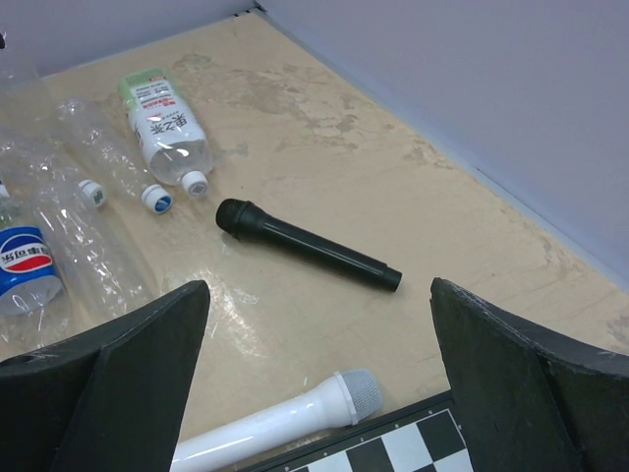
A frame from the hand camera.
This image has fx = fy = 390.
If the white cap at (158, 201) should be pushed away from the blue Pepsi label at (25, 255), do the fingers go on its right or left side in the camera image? left
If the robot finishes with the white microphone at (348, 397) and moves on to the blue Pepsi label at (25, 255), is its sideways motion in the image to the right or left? left
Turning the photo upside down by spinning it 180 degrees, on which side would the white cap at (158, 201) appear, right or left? right
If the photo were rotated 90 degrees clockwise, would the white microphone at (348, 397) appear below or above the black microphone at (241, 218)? below
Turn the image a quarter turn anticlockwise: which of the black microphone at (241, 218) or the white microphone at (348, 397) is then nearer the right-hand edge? the white microphone
